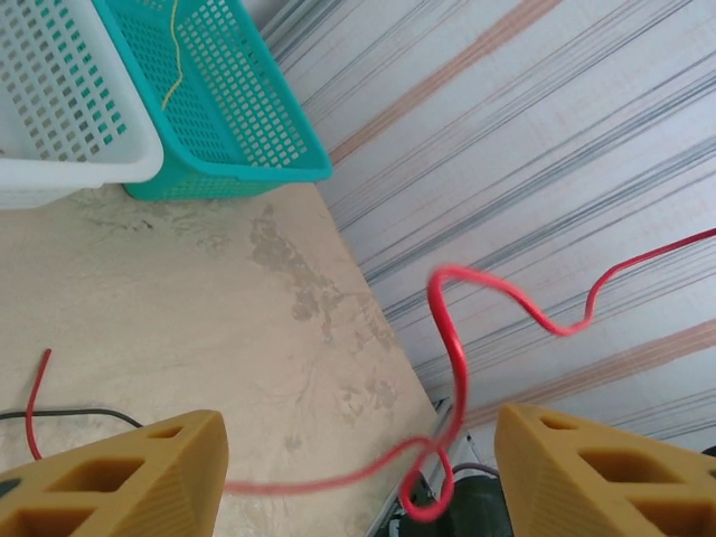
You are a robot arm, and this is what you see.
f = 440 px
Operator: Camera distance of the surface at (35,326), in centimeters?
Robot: Around 29.5 centimeters.
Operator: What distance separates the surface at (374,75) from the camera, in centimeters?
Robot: Around 75.0 centimeters.
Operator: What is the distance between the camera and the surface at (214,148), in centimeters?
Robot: Around 55.8 centimeters.
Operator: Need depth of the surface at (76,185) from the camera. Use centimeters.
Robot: Around 25.4 centimeters.
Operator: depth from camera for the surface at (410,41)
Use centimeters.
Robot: Around 71.6 centimeters.
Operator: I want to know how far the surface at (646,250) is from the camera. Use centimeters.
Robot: Around 61.6 centimeters.
